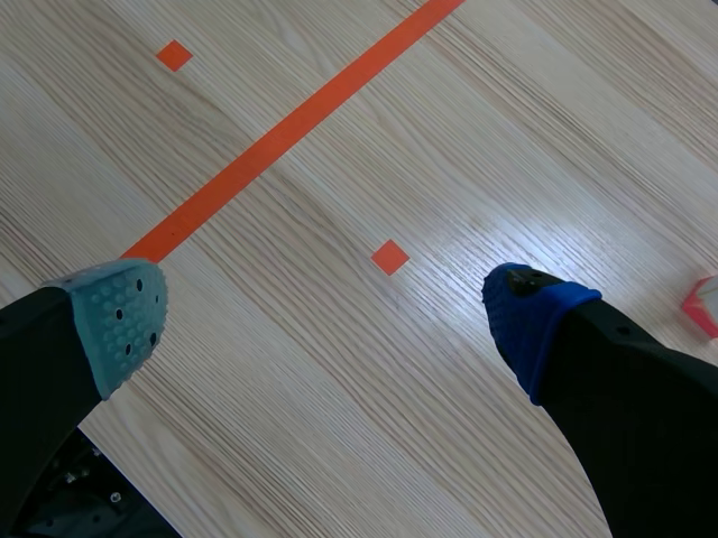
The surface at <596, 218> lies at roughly 33.3 cm from the camera.
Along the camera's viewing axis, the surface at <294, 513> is 26.0 cm out.
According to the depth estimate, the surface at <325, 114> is 32.7 cm from the camera.
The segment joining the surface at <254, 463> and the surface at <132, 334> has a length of 19.4 cm.
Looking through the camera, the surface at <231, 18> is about 33.7 cm away.
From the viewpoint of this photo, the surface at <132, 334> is 10.1 cm away.
